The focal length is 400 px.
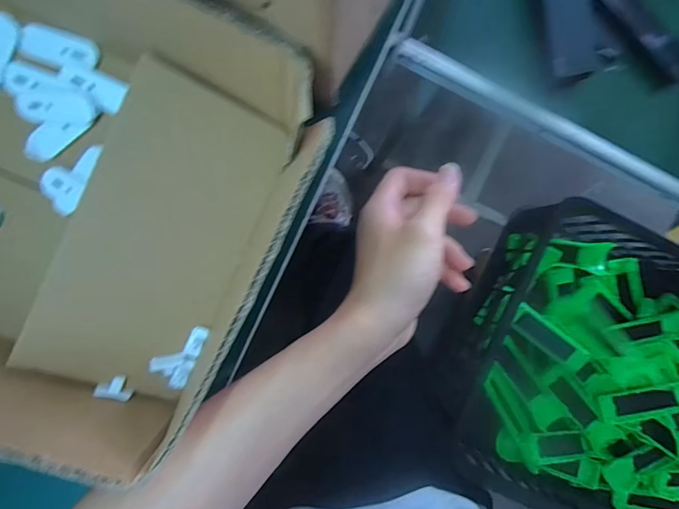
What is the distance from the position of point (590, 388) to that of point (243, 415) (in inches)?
24.34

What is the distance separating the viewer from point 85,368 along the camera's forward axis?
0.967 ft

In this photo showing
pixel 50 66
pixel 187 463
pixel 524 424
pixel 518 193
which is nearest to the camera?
pixel 187 463

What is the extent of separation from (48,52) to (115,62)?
3.9cm

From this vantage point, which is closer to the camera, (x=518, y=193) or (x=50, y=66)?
(x=50, y=66)

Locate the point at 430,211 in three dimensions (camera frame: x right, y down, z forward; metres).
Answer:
(0.058, -0.027, 0.249)

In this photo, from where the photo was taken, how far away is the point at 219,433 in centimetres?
23.1

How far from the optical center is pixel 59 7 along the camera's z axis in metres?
0.251

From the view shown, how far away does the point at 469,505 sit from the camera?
45.2cm

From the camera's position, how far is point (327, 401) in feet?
0.830

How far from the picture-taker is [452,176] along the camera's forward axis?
0.886 feet

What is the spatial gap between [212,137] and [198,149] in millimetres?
20

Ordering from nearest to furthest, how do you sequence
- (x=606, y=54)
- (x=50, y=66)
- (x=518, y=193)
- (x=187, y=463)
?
(x=187, y=463), (x=50, y=66), (x=606, y=54), (x=518, y=193)

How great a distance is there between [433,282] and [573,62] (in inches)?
7.94

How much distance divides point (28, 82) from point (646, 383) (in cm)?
82.8

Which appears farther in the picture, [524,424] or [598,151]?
[524,424]

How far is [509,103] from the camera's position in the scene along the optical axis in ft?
1.022

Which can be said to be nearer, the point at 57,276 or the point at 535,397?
the point at 57,276

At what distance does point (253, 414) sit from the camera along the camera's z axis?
0.774 feet

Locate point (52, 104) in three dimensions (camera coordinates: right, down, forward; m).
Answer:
(-0.183, -0.096, 0.254)

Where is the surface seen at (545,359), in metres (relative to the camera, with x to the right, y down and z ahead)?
(0.337, 0.172, 0.644)

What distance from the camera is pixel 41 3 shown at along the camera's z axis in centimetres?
24.7

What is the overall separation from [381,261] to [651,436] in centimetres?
67.8
